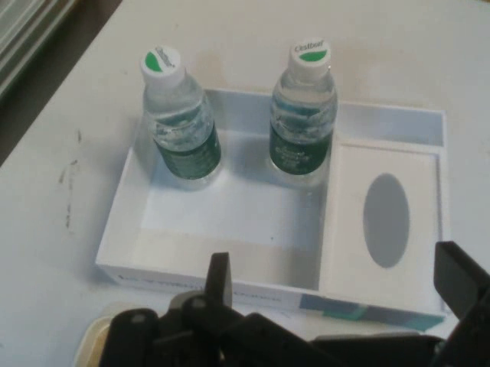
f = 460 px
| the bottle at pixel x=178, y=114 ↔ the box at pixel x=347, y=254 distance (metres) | 0.189 |
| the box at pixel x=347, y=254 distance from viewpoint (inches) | 15.9 |
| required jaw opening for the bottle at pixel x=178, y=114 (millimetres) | 58 |
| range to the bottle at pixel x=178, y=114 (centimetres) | 38.6 |
